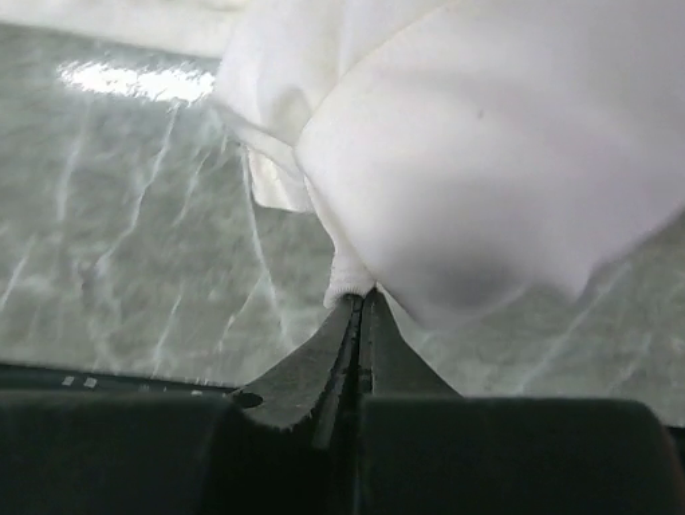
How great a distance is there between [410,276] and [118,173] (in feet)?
0.413

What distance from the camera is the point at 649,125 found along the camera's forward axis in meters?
0.139

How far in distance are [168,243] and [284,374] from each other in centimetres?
14.6

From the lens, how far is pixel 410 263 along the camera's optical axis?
0.477ft

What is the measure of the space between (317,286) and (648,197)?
5.03 inches

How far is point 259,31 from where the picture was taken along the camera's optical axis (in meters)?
0.147

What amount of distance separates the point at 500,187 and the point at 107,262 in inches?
6.61

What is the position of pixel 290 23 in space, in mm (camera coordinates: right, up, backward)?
(-15, 65, -145)

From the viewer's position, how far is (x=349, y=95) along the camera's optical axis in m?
0.143

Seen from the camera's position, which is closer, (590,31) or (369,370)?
(369,370)

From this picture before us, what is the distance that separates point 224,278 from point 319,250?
0.144 ft

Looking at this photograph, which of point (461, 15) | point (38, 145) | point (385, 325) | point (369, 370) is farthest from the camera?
point (38, 145)

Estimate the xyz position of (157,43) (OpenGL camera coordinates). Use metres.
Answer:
(-0.061, 0.070, -0.174)

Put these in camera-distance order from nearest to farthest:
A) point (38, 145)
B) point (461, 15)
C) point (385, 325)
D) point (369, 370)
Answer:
1. point (369, 370)
2. point (385, 325)
3. point (461, 15)
4. point (38, 145)

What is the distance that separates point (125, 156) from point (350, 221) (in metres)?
0.104

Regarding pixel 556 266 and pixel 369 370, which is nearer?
pixel 369 370

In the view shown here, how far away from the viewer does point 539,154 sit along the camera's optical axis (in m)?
0.140

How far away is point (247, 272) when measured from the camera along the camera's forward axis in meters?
0.222

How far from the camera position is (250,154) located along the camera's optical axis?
7.53 inches

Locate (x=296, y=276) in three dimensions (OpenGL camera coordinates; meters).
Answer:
(-0.018, -0.008, -0.220)

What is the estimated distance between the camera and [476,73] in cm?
13.6

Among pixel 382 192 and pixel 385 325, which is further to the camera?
pixel 382 192

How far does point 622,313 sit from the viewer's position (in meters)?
0.208
